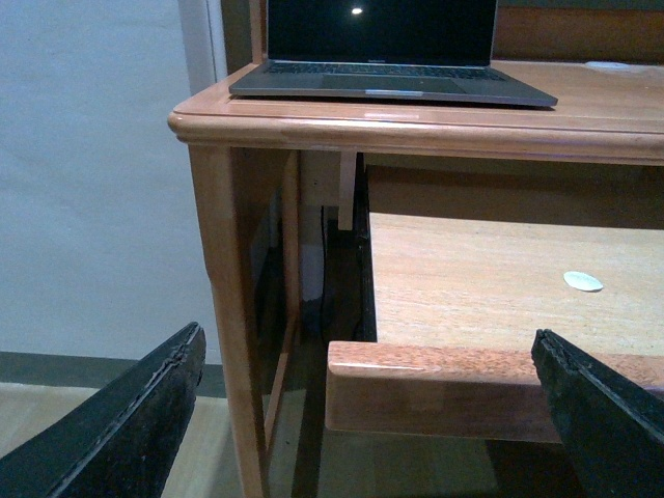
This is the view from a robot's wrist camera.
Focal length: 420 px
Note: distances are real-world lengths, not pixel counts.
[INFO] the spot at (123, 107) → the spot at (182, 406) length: 648mm
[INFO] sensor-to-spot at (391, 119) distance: 330mm
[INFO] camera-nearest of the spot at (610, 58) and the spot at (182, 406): the spot at (182, 406)
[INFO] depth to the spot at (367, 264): 301mm
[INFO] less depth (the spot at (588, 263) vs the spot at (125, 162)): the spot at (588, 263)
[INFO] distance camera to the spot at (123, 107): 615mm
